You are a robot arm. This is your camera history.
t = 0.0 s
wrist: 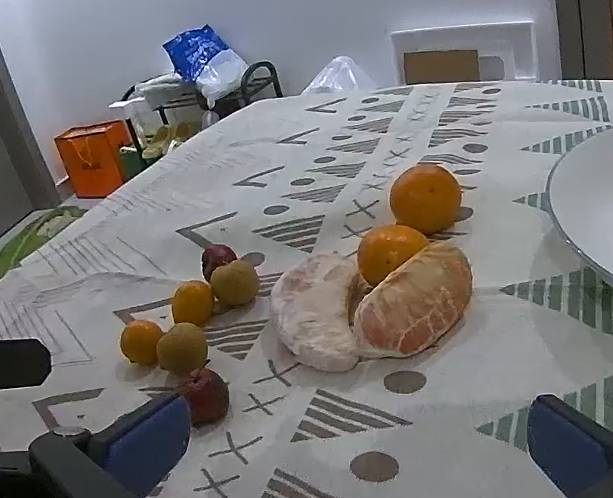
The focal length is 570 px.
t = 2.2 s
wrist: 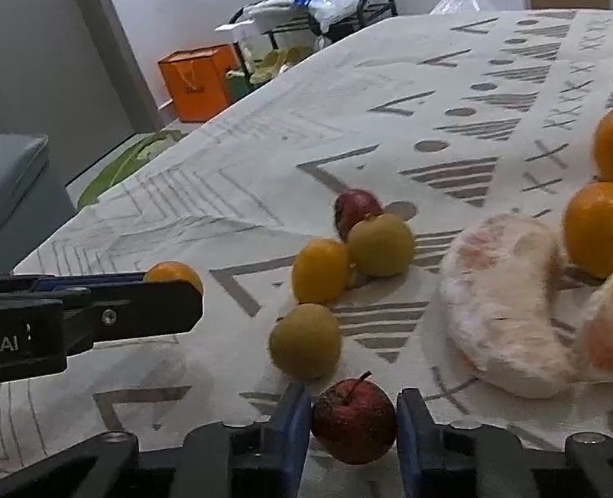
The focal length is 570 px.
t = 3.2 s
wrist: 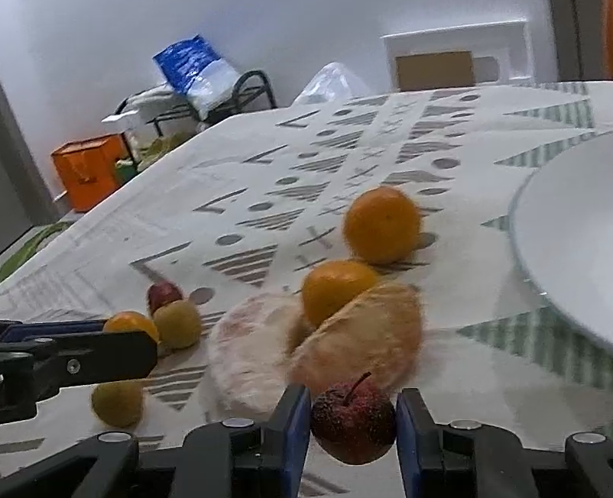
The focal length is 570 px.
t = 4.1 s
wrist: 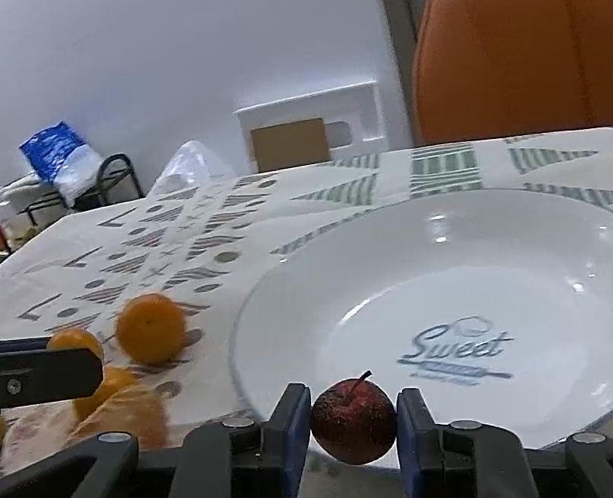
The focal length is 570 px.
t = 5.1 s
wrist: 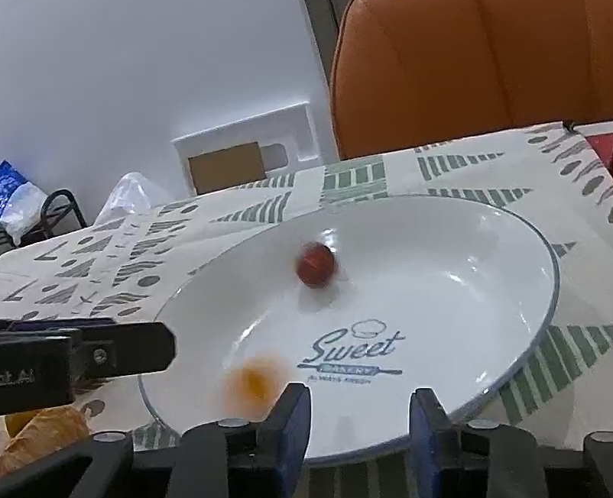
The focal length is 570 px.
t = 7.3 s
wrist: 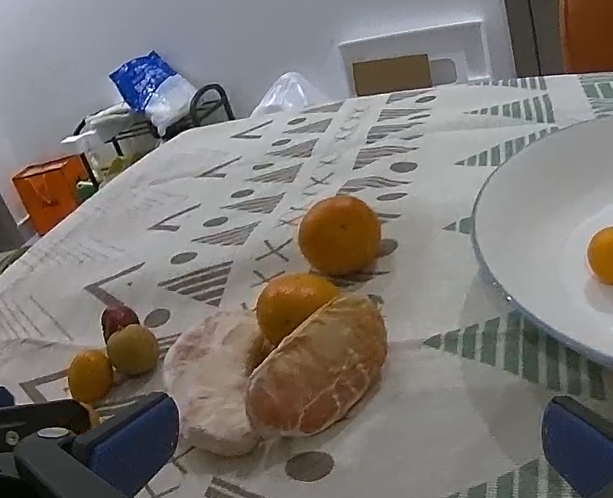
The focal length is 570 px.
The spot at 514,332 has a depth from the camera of 22.1 cm.
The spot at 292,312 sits 24.3 cm from the camera.
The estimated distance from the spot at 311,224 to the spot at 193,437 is 12.5 cm.
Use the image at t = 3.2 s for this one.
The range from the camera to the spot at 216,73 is 192.7 cm.
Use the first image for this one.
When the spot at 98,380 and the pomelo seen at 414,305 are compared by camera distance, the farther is the spot at 98,380.
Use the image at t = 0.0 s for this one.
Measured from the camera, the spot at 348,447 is 21.8 cm away.
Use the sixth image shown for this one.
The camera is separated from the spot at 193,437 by 21.6 cm.
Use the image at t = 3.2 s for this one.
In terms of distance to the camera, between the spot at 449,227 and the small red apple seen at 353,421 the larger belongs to the spot at 449,227.
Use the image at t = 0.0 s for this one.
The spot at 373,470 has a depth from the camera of 20.6 cm.
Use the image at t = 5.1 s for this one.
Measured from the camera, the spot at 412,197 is 33.0 cm away.
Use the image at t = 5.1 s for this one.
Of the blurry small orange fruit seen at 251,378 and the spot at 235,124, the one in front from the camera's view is the blurry small orange fruit seen at 251,378.
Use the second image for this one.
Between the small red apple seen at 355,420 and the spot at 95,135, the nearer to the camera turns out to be the small red apple seen at 355,420.
